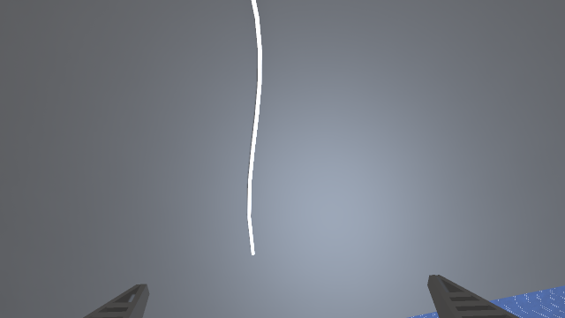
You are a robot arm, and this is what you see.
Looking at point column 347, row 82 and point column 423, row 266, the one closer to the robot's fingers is point column 347, row 82.
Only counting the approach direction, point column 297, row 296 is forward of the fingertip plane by 23 cm.
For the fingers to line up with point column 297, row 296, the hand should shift 2 cm to the right.
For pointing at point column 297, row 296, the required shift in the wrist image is down.
